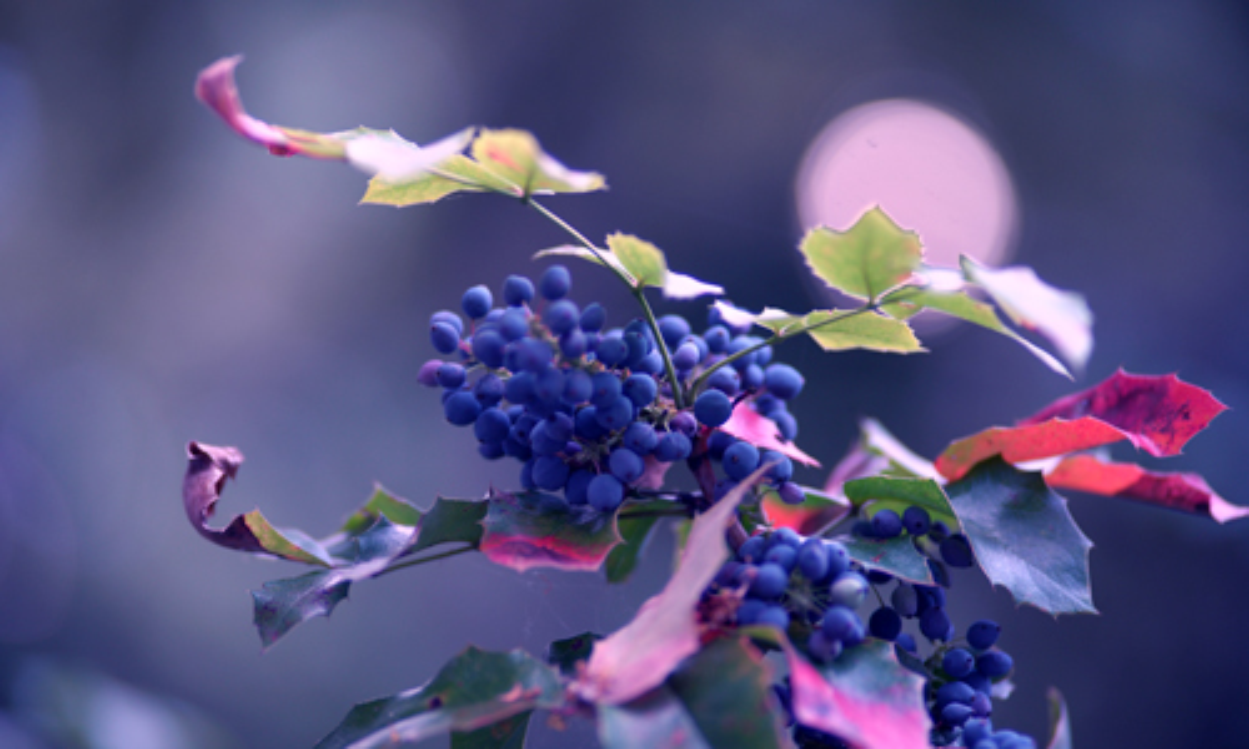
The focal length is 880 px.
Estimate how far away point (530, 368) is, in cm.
19.5
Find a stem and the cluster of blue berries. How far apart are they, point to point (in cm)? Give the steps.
Stem: at (633, 288), depth: about 21.8 cm
Cluster of blue berries: at (598, 390), depth: about 20.4 cm
Offset across the image: about 2.6 cm
Depth offset = 21.8 - 20.4 = 1.4 cm
Distance = sqrt(offset across the image^2 + depth offset^2) = sqrt(2.6^2 + 1.4^2) = 3.0 cm
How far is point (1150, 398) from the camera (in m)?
0.261
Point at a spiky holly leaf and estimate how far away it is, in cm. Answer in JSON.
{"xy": [1095, 423], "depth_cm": 24.2}
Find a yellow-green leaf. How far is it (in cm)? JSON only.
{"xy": [530, 163], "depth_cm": 19.5}
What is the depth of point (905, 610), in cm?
22.8
